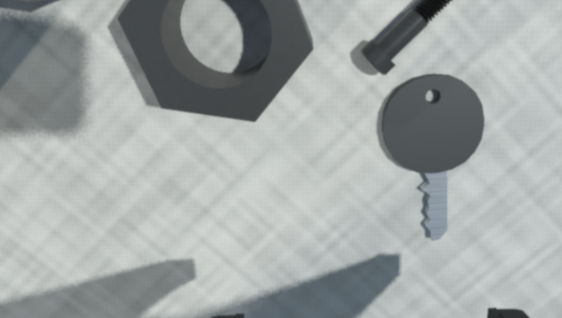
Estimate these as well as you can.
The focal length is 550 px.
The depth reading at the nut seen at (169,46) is 13.0 cm.
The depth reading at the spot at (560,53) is 14.3 cm.
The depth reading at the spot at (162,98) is 13.0 cm.
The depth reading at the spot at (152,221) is 16.4 cm.
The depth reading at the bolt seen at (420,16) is 13.4 cm.
